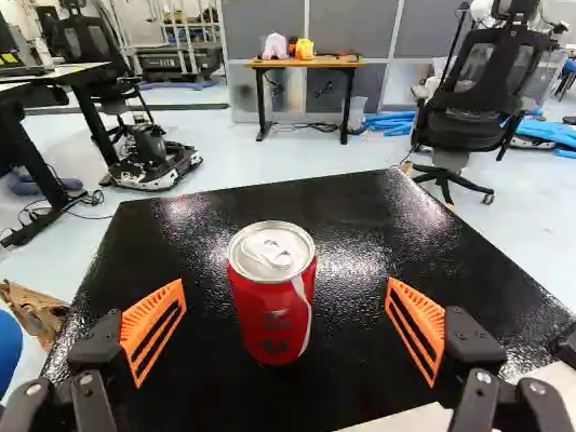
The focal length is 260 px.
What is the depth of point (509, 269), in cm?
27.2
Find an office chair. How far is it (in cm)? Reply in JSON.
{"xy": [484, 78], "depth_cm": 129.0}
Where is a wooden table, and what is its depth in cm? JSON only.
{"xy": [305, 65], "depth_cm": 213.3}
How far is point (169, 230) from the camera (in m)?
0.335
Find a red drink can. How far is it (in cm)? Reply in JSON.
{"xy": [272, 292], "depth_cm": 14.4}
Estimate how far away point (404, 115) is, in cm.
275.0
